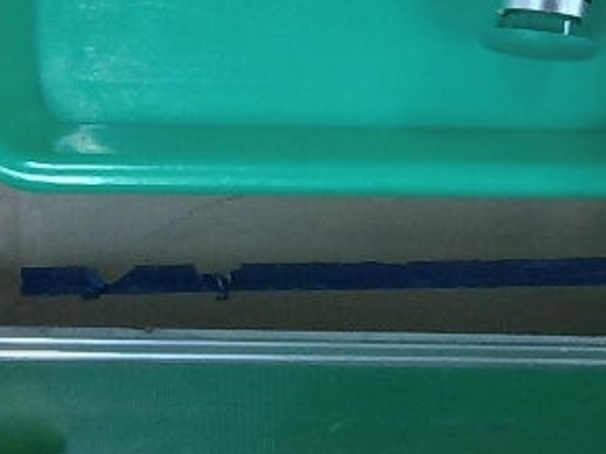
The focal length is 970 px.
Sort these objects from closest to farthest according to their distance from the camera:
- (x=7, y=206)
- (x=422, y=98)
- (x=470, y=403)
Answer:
(x=470, y=403) < (x=422, y=98) < (x=7, y=206)

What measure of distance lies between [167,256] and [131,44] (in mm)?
72

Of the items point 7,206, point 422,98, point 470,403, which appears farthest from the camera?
point 7,206

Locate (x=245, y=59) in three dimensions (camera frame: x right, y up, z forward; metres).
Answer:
(-0.019, 0.056, 0.328)

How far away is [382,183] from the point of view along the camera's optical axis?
1.002ft

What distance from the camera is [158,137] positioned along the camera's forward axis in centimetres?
32.7

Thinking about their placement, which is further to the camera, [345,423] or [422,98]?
[422,98]

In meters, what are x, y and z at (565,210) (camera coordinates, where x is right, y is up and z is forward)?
(0.091, 0.006, 0.328)

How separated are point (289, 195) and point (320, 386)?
83 mm

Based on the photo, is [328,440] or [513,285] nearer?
[328,440]

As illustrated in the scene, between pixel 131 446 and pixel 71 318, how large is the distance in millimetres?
81

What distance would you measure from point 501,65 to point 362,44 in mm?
47

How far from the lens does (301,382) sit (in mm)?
275

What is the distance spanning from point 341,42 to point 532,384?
131mm

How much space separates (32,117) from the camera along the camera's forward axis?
12.97 inches

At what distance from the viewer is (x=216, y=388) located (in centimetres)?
27.8

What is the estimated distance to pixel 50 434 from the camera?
0.283 meters

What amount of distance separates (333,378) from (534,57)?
0.123 m

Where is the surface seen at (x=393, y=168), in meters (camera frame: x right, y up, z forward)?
(0.029, 0.018, 0.306)

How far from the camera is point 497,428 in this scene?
0.893 ft

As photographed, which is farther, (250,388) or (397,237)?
(397,237)

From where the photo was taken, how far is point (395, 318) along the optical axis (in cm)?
34.0

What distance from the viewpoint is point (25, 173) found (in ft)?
1.036
